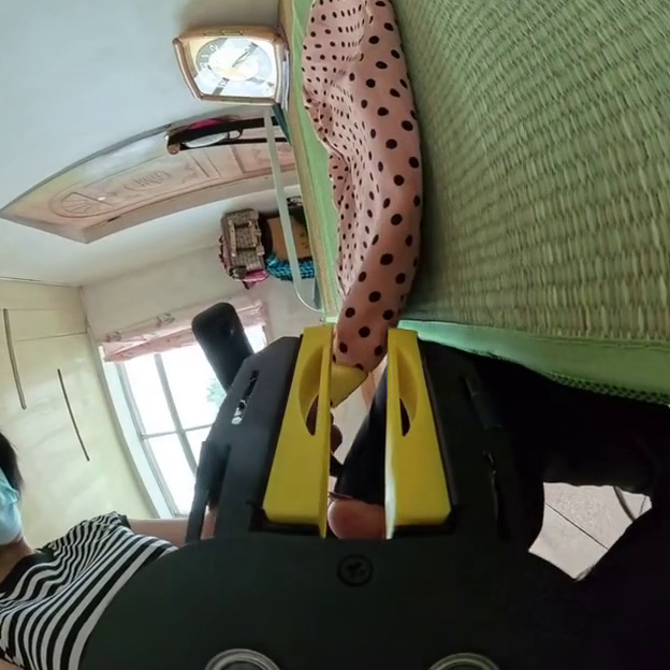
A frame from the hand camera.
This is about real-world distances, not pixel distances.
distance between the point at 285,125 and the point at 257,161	1.0 metres
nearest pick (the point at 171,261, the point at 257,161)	the point at 257,161
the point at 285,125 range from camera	1.3 metres
